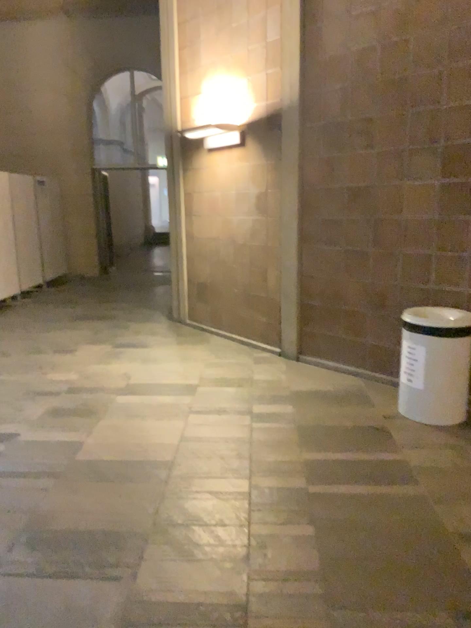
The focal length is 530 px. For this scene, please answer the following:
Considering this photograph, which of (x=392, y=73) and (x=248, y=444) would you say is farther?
(x=392, y=73)

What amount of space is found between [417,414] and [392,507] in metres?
1.12

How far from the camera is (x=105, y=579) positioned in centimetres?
210

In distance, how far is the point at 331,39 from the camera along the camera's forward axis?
4160 millimetres

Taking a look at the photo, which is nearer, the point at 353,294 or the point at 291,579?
the point at 291,579

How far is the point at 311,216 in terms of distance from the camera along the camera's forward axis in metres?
4.54

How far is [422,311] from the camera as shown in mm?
3604

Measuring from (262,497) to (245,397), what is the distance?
1.37 m

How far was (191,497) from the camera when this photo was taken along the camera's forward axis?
2.67m

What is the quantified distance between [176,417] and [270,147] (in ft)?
8.59

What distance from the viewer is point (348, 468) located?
9.68ft

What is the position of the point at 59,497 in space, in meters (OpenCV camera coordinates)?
(-0.90, 0.97, 2.68)

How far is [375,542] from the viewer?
7.59 feet

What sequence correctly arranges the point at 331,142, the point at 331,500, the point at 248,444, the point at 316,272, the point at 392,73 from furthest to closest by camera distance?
the point at 316,272 > the point at 331,142 > the point at 392,73 > the point at 248,444 > the point at 331,500

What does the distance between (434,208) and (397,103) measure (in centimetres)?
83

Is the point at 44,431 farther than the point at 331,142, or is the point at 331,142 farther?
the point at 331,142

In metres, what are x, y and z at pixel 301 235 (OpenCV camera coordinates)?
(0.60, -0.63, 4.65)

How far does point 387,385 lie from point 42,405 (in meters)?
2.68

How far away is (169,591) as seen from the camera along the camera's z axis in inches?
80.3

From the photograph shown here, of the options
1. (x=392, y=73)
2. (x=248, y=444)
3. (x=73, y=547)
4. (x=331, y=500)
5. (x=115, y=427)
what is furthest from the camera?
(x=392, y=73)

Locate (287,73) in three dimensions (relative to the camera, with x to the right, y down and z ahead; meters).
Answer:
(0.45, -2.00, 4.50)

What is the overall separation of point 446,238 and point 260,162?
1.95m

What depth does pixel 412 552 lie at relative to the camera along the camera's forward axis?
7.38 feet
